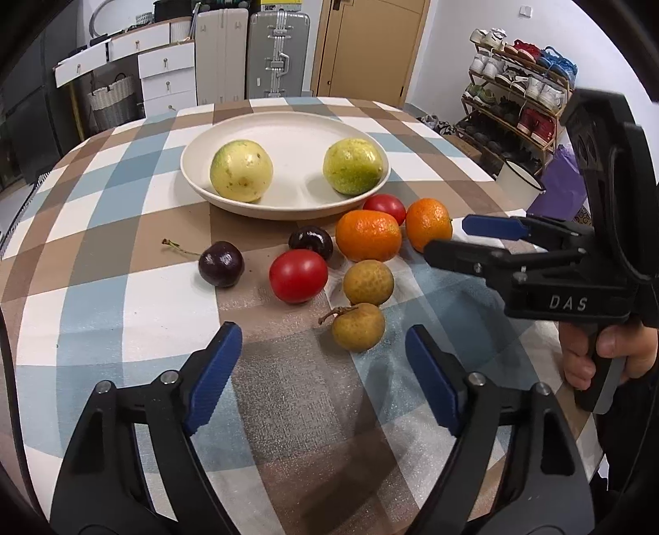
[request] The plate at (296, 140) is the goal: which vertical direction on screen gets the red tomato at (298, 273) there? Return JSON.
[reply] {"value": "up"}
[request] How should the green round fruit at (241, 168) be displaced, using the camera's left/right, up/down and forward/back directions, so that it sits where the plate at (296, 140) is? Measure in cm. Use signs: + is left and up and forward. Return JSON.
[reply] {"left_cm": -2.9, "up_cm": 8.6, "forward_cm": 12.6}
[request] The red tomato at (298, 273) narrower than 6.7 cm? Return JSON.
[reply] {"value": true}
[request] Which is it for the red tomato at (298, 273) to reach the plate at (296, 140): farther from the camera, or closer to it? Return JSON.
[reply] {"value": "farther"}
